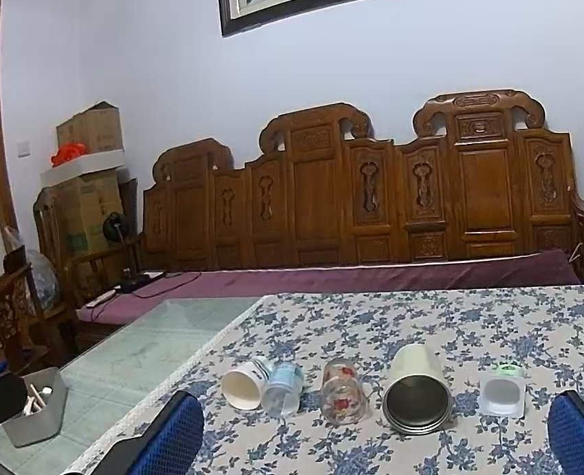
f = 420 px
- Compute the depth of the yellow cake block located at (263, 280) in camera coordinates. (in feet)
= not in the image
